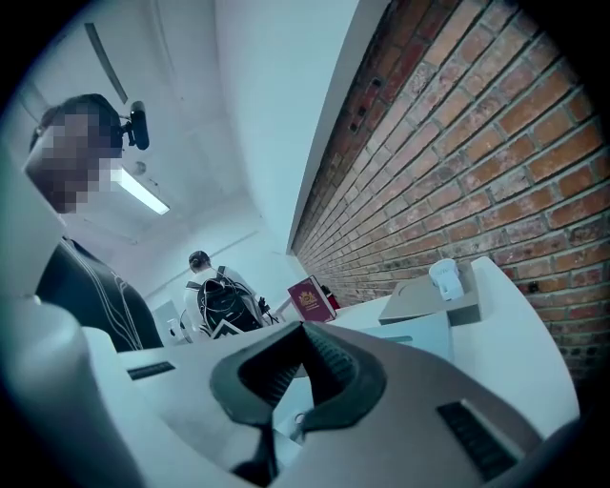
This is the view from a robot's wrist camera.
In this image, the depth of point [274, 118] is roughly 623 mm.
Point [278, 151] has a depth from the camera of 795 mm.
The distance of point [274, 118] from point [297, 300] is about 959 mm.
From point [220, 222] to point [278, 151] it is 2478 mm.
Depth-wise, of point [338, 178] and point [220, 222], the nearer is point [338, 178].
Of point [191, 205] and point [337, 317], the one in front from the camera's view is point [337, 317].
